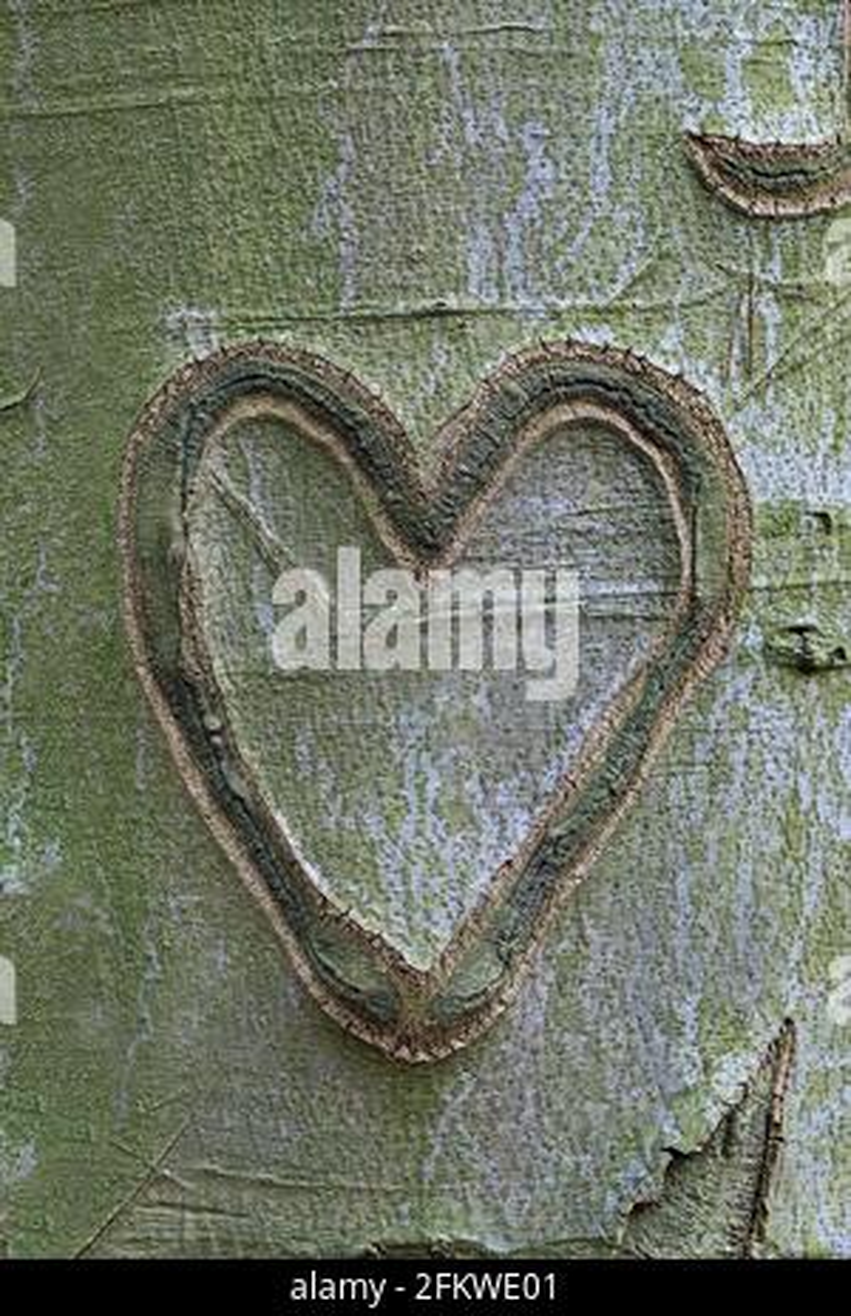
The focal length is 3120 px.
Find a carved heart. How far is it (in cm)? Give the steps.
Pixel: (452, 753)
Opposite edges: (356, 1030), (509, 361)
Apparent span = √((509 − 356)² + (1030 − 361)²) = 686 px
Physical span ≈ 19.0 cm
Depth = focal length × physical span ÷ apparent span = 3120 × 19.0 ÷ 686 = 86.4 cm
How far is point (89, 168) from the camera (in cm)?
86.5
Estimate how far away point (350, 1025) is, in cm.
86.2
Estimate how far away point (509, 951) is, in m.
0.860
